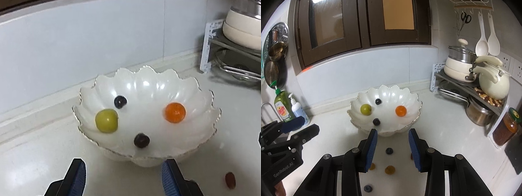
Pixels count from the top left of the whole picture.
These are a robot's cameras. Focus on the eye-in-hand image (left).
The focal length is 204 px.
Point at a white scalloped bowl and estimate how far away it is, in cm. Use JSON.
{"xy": [149, 74], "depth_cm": 49.6}
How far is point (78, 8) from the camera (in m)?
0.366
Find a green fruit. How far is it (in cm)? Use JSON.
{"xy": [106, 120], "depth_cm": 38.8}
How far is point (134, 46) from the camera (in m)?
0.493
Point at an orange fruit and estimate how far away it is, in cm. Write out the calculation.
Location: (174, 113)
Endpoints: (163, 113), (186, 113)
Span in the image = 186 − 163 = 23 px
Real span ≈ 4.8 cm
Distance from the camera = focal length × real span ÷ span in the image = 204 × 4.8 ÷ 23 = 42.6 cm
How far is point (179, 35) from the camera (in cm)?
55.7
